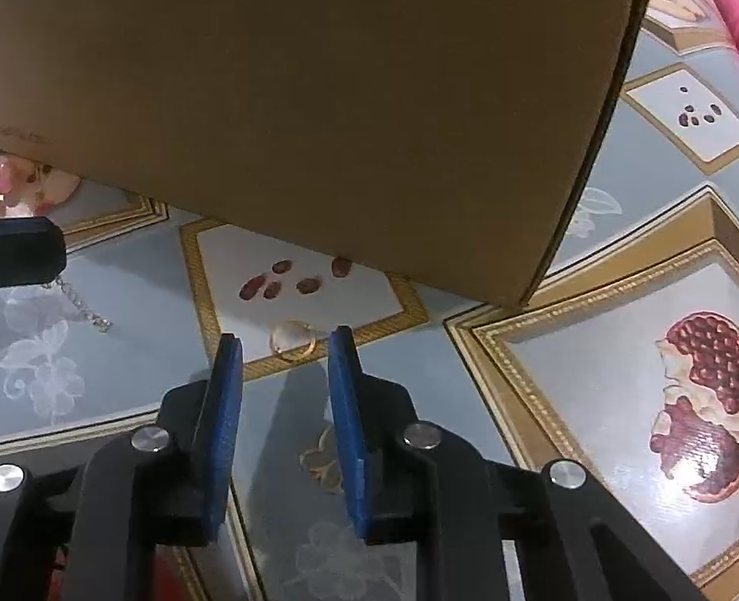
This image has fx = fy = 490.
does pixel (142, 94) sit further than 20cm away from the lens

No.

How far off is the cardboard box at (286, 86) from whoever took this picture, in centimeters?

9.7cm.

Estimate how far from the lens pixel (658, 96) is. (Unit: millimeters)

190mm.

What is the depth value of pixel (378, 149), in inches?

4.1in.

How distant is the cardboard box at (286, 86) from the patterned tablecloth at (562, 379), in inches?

4.2in.

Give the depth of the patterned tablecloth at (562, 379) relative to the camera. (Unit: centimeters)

13.2cm.

